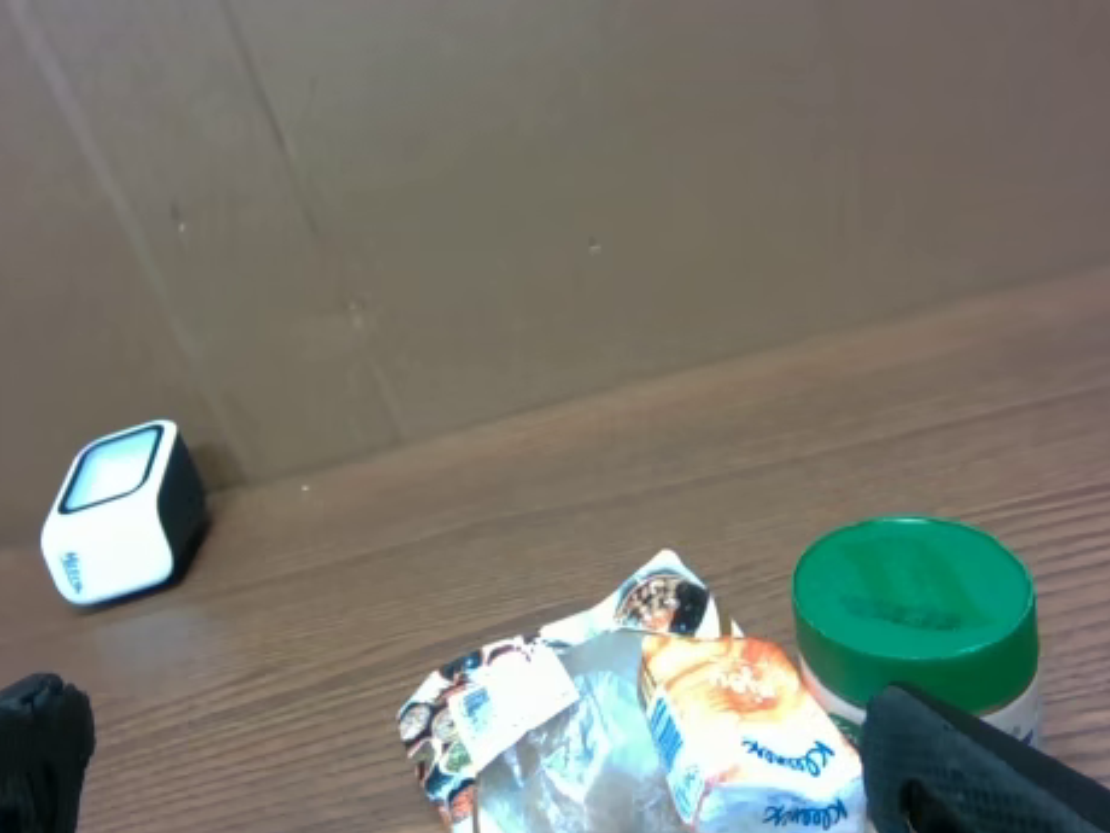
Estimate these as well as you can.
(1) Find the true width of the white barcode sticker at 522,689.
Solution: Approximately 1.9 inches.
